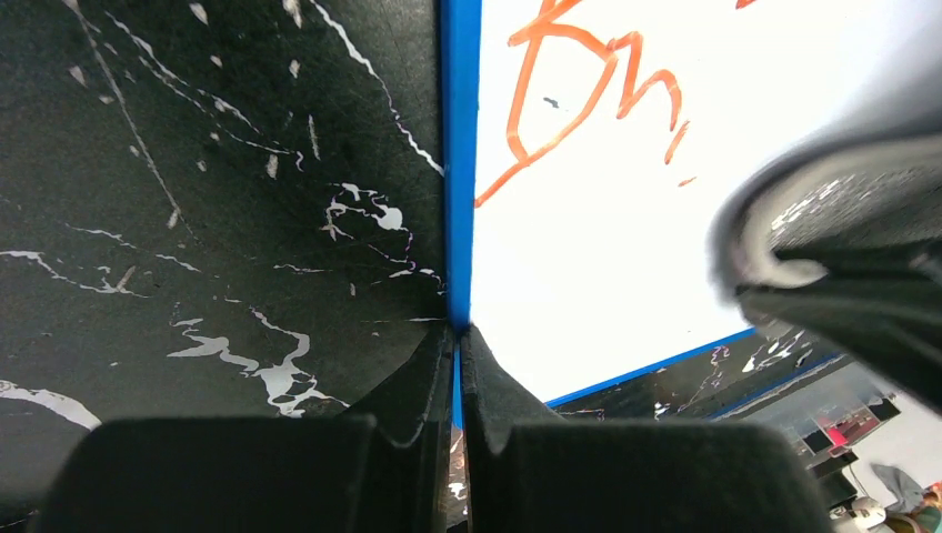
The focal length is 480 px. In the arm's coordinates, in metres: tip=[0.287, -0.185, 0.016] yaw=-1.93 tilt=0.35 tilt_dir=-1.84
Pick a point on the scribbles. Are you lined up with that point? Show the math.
Scribbles: pixel (609, 74)
Spot straight below the gripper: (454, 328)
Offset right in the image: about 0.033 m
Offset up in the image: about 0.077 m
Image right, in the arm's axes = (cos(yaw), sin(yaw)) = (cos(-1.93), sin(-1.93)) = (-0.352, -0.936)
Image up, in the arm's axes = (-sin(yaw), cos(yaw)) = (0.936, -0.352)
Move = offset right * image right + offset up * image up = 0.033 * (-0.352, -0.936) + 0.077 * (0.936, -0.352) = (0.060, -0.058) m
Goal = tip + move = (0.287, -0.185) + (0.060, -0.058) = (0.347, -0.243) m
Distance to move = sqrt(0.060^2 + (-0.058)^2) = 0.083 m
Lined up (within 0.02 m)? 0.083 >= 0.02, so no
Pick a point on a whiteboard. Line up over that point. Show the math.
Whiteboard: pixel (600, 244)
Spot straight below the gripper: (454, 328)
Offset right in the image: about 0.045 m
Offset up in the image: about 0.022 m
Image right, in the arm's axes = (cos(yaw), sin(yaw)) = (cos(-1.93), sin(-1.93)) = (-0.352, -0.936)
Image up, in the arm's axes = (-sin(yaw), cos(yaw)) = (0.936, -0.352)
Move = offset right * image right + offset up * image up = 0.045 * (-0.352, -0.936) + 0.022 * (0.936, -0.352) = (0.005, -0.050) m
Goal = tip + move = (0.287, -0.185) + (0.005, -0.050) = (0.292, -0.235) m
Distance to move = sqrt(0.005^2 + (-0.050)^2) = 0.050 m
Lined up before the move (within 0.02 m)? 0.050 >= 0.02, so no
